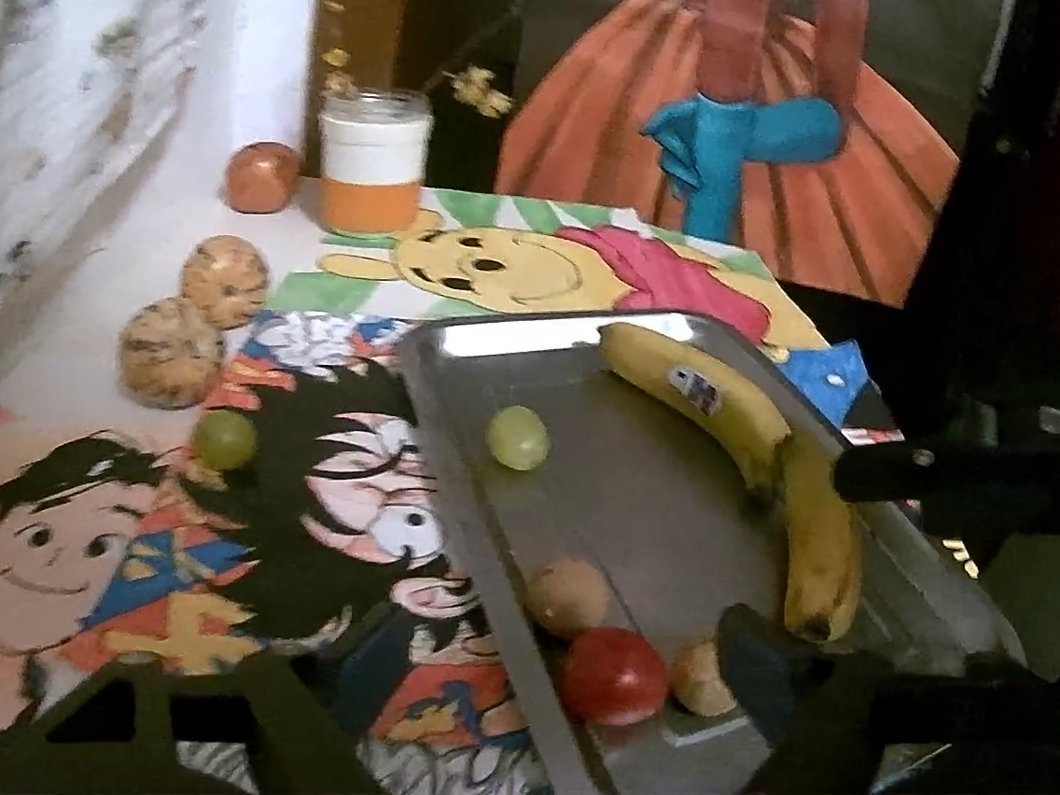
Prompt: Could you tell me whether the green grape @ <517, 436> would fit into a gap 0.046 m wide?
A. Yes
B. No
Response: A

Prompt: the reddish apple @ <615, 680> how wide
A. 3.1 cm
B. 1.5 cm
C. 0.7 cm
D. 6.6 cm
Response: A

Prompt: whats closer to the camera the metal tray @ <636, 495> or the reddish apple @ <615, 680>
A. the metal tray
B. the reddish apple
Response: B

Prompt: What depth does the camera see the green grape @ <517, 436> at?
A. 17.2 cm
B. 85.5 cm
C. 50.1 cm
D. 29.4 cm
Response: D

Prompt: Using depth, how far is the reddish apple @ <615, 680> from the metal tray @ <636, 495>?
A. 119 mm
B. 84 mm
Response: A

